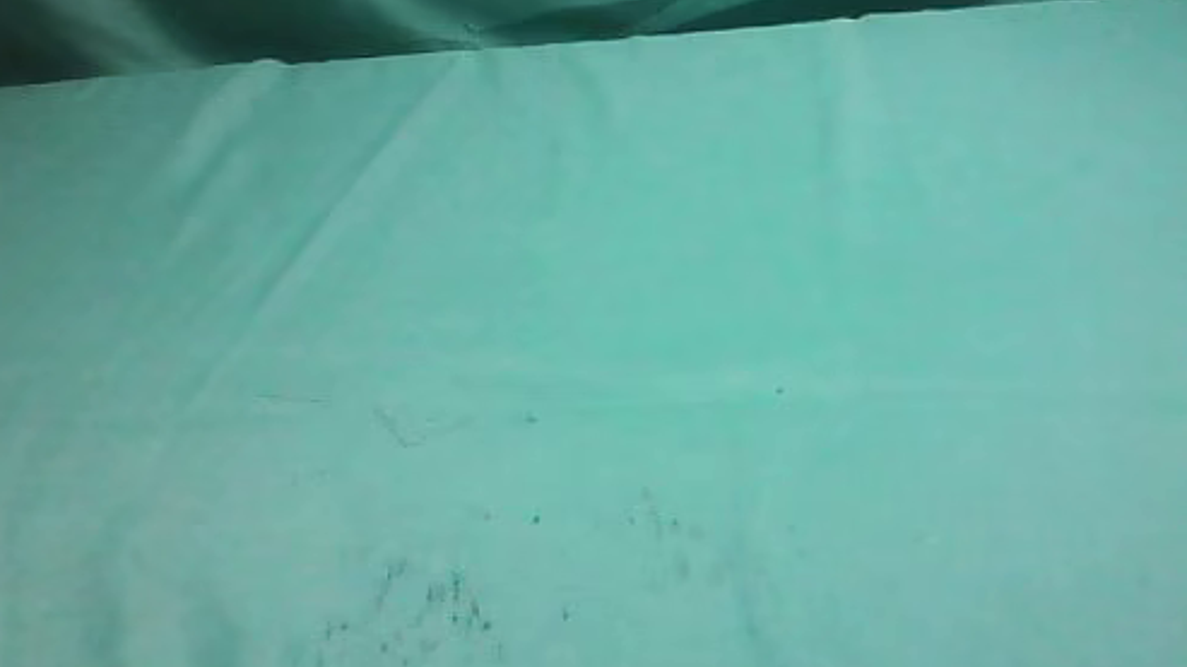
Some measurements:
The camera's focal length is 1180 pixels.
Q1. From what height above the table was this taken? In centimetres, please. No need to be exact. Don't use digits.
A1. twenty-three centimetres

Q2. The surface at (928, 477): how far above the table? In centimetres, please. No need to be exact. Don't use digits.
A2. zero centimetres

